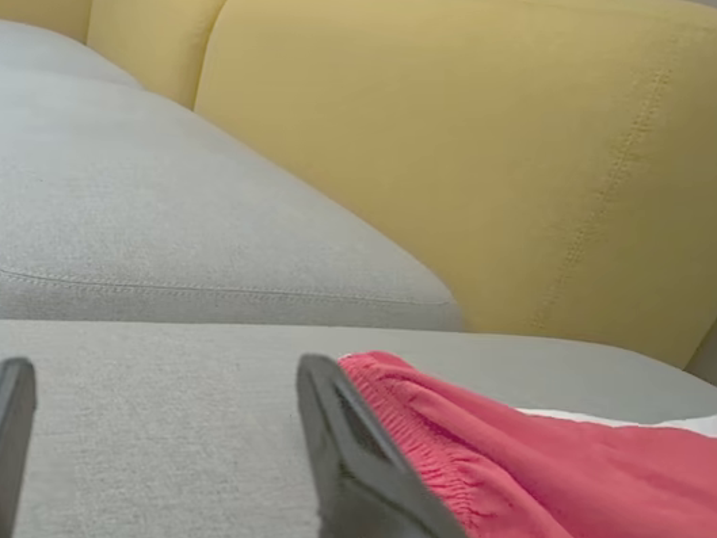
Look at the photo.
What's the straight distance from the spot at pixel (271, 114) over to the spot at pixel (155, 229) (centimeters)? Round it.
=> 72 centimeters
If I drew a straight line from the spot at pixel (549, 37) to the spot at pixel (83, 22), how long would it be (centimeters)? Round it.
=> 214 centimeters
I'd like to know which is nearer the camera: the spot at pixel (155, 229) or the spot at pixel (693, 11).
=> the spot at pixel (155, 229)
